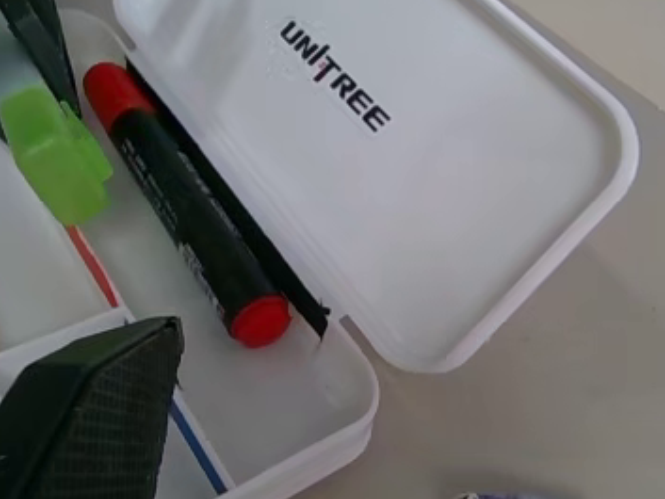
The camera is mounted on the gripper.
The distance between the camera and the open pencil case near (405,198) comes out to 0.193 m.
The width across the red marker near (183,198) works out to 0.016 m.
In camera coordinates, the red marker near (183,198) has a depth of 0.210 m.
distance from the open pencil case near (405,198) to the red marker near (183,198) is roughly 0.065 m
